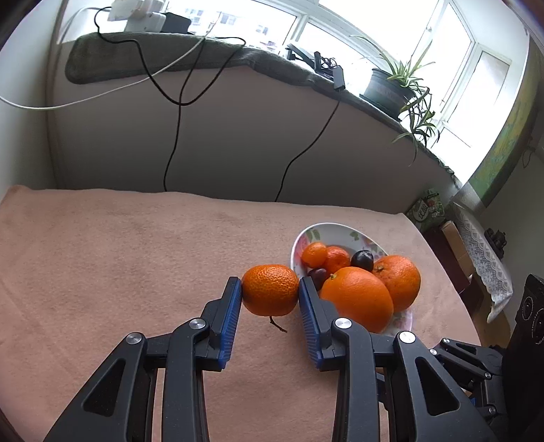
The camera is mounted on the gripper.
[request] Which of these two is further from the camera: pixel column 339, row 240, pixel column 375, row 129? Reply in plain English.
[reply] Farther: pixel column 375, row 129
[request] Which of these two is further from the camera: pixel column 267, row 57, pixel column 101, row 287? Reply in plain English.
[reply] Farther: pixel column 267, row 57
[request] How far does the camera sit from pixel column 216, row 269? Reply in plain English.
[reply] 200 millimetres or so.
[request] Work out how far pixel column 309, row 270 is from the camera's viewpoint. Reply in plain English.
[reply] 226 millimetres.
